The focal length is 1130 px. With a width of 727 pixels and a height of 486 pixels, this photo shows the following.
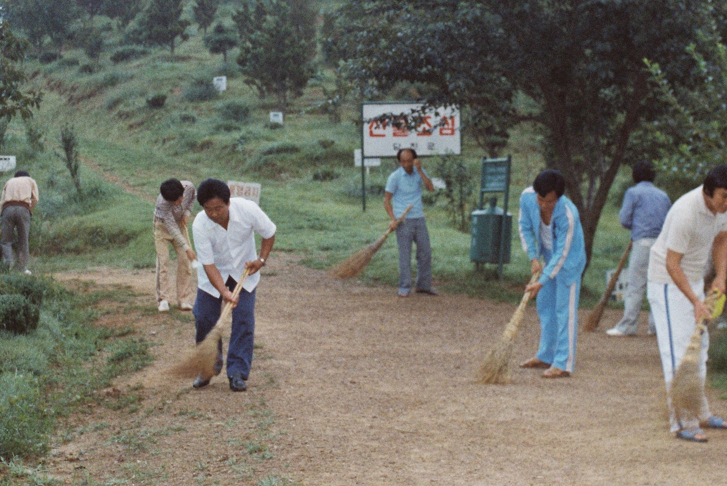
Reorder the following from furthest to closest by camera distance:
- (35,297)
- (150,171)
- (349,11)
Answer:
(150,171) > (349,11) > (35,297)

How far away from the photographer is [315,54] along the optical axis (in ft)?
166

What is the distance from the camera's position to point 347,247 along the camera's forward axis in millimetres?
19831

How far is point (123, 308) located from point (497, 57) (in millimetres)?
5574

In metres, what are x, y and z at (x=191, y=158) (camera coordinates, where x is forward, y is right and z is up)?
(37.57, -5.75, 2.82)

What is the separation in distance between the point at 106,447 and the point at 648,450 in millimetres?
3472

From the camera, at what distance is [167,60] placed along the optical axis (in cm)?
5541

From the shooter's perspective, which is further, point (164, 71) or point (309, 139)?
point (164, 71)

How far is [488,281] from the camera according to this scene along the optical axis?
53.4 feet

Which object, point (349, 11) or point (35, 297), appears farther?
point (349, 11)

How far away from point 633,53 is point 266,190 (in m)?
17.2

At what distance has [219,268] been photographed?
29.2 feet

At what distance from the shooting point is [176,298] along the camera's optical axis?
13.8m

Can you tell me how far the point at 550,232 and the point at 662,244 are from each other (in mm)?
2433

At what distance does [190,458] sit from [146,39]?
53.5m

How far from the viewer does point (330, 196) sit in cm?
2983

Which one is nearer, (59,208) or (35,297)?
(35,297)

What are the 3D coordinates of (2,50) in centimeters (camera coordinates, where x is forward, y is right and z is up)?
(1598, -516, 275)

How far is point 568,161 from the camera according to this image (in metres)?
15.1

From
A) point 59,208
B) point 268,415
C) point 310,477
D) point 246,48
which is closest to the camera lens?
point 310,477

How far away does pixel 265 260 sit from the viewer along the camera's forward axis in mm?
8570

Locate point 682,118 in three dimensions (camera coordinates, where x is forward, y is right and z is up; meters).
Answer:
(12.17, 3.44, 1.34)

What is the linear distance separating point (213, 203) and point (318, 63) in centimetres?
4277
